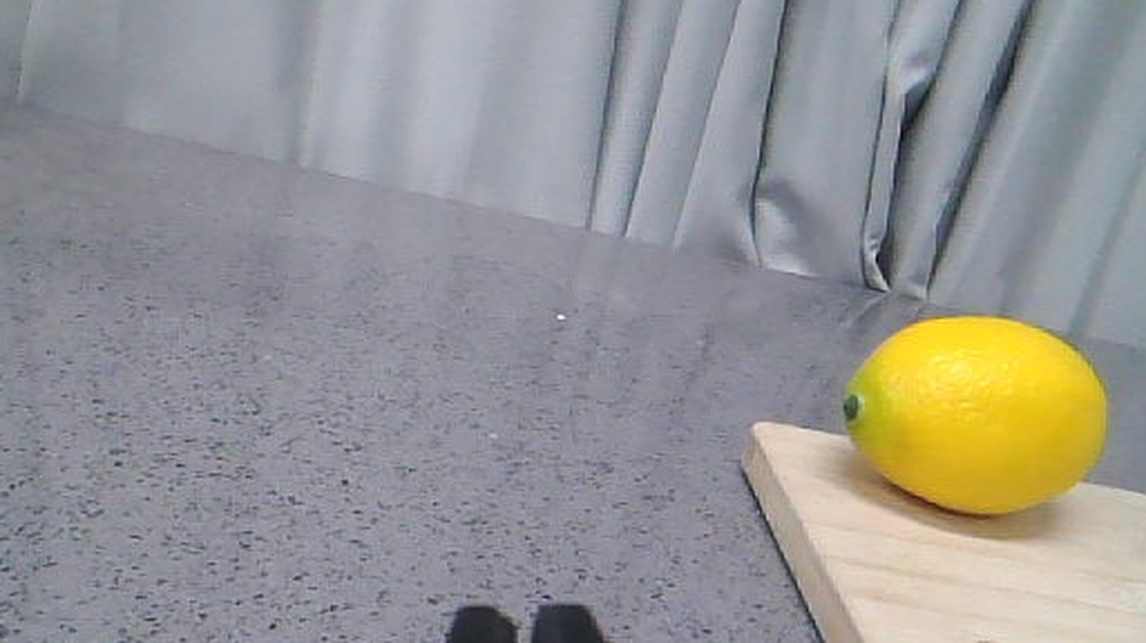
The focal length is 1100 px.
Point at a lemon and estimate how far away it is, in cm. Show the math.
Position in the image: (975, 409)
Opposite edges: (845, 415), (1104, 415)
Apparent size = 1104 - 845 = 259 px
Actual size: about 8.0 cm
Depth = focal length * actual size / apparent size = 1100 * 8.0 / 259 = 34.0 cm
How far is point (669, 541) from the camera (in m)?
0.353
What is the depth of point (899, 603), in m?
0.308
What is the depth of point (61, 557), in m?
0.280
